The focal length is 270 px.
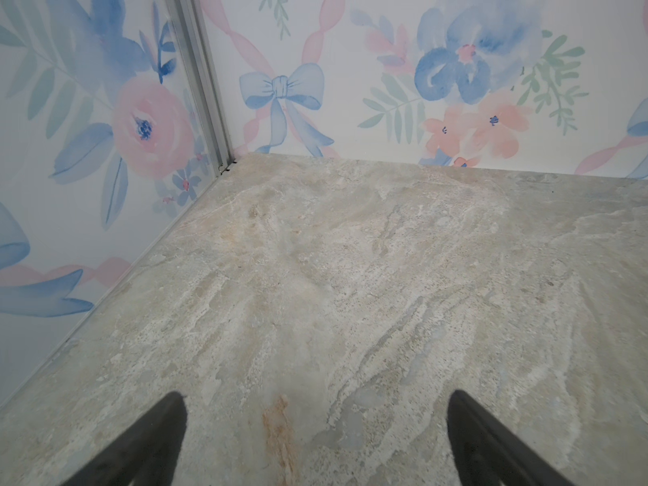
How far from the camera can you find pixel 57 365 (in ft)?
0.704

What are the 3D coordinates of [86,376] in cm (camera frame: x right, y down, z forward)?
(-18.6, 9.8, 20.7)

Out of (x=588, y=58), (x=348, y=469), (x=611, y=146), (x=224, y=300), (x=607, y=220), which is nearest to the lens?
(x=348, y=469)

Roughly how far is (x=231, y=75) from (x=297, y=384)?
44.2 centimetres

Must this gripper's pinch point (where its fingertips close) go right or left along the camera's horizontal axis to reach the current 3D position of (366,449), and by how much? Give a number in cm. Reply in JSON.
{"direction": "right", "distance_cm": 2.9}

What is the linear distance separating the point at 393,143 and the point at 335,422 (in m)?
0.405

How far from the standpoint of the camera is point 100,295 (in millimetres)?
302

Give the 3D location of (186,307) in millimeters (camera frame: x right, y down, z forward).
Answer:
(-130, 57, 252)

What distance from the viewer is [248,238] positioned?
32.5cm

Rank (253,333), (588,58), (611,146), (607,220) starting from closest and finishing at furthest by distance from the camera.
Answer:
(253,333)
(607,220)
(588,58)
(611,146)

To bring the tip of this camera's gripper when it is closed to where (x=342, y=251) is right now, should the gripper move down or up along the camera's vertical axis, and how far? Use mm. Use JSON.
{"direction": "up", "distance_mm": 43}

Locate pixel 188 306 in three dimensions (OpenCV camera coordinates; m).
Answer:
(-0.128, 0.056, 0.253)

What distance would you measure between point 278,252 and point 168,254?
129 mm

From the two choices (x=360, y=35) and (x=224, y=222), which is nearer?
(x=224, y=222)

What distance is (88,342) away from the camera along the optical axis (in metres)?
0.229

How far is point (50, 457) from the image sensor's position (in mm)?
168

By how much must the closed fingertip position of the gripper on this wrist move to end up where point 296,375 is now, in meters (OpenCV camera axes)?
(-0.018, 0.041, 0.111)

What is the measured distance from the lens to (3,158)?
218 mm

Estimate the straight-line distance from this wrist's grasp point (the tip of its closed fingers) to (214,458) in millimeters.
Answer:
123

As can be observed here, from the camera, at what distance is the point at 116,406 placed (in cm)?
19.0

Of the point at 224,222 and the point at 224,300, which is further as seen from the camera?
the point at 224,222

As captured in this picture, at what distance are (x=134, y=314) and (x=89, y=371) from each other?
0.052m

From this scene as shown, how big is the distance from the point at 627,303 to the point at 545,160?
268 millimetres

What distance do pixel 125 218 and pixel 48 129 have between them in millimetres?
110

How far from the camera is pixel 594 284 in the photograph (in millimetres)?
260

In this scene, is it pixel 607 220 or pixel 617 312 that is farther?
pixel 607 220

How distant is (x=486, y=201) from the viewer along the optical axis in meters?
0.367
